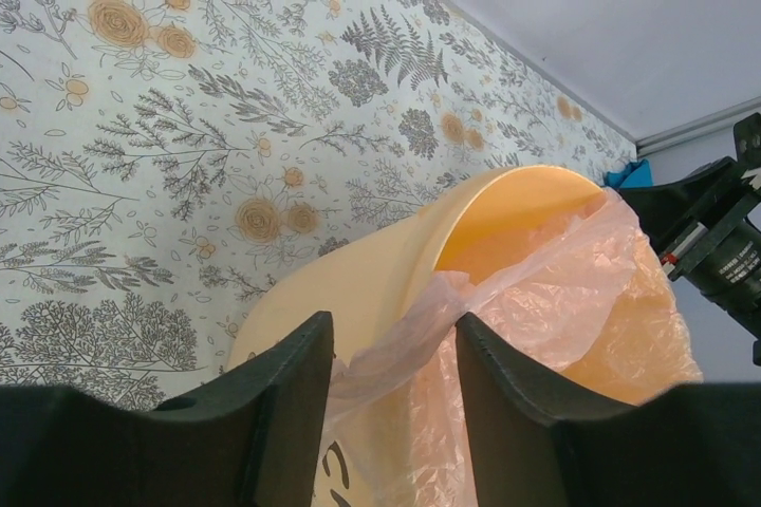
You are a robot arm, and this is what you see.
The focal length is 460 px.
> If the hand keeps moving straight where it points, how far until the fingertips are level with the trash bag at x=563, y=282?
5.5 cm
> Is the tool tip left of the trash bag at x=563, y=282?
yes
